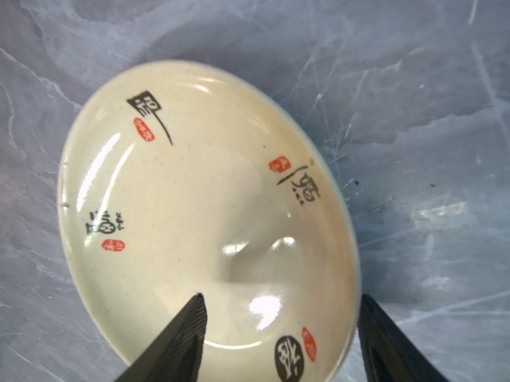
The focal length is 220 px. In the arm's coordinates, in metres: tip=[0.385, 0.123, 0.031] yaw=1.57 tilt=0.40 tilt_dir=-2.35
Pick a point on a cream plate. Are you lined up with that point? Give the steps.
Cream plate: pixel (183, 196)
Where the gripper would land: (286, 296)
Gap right in the image ≈ -0.053 m
Gap up in the image ≈ 0.040 m
Image right, in the arm's axes = (cos(yaw), sin(yaw)) = (cos(1.57), sin(1.57)) = (0.001, 1.000)
Image up, in the arm's axes = (-sin(yaw), cos(yaw)) = (-1.000, 0.001)
Move = gap right · image right + gap up · image up = -0.053 · (0.001, 1.000) + 0.040 · (-1.000, 0.001) = (-0.040, -0.053) m
Target = tip + move = (0.385, 0.123) + (-0.040, -0.053) = (0.345, 0.070) m
Distance to move = √((-0.040)² + (-0.053)²) = 0.066 m
Lined up (within 0.02 m)? 0.066 ≥ 0.02, so no
